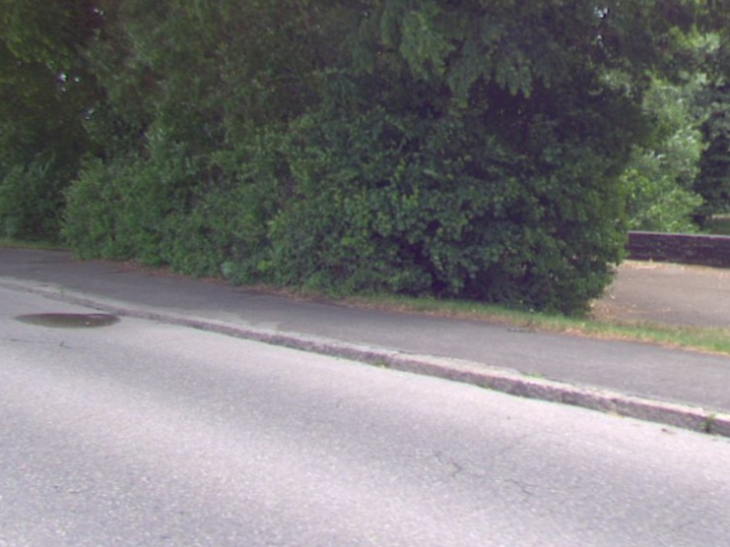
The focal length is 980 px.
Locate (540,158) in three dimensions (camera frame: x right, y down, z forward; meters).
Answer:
(2.30, -1.45, 12.80)

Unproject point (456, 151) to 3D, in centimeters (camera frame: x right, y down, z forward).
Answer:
(109, -142, 1183)

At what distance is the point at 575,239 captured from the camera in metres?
13.6

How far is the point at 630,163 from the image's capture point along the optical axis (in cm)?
1361

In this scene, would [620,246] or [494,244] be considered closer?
[494,244]

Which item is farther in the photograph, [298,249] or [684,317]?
[684,317]

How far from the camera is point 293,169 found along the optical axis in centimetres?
1462

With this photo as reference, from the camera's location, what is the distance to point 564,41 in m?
11.6

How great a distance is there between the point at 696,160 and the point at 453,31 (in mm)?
16921

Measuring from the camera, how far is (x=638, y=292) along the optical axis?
16.6 metres

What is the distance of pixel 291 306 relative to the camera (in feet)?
39.8

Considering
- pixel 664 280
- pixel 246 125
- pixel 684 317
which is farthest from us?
pixel 664 280

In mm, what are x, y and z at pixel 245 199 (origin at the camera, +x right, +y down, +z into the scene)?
(-1634, -1044, 14652)

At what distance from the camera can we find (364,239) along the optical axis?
1241 cm

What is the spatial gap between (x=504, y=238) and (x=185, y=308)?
3.72 meters

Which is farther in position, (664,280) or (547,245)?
(664,280)

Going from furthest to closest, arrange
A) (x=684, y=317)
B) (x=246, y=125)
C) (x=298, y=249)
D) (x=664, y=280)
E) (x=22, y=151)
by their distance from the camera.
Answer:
(x=22, y=151), (x=664, y=280), (x=246, y=125), (x=684, y=317), (x=298, y=249)

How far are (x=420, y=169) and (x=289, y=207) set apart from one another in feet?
7.24

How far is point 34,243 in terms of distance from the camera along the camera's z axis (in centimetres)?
2406

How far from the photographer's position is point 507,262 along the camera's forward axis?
40.8 ft

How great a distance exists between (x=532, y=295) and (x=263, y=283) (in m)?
3.60

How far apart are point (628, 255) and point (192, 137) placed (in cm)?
719

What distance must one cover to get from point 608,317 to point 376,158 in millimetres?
4874
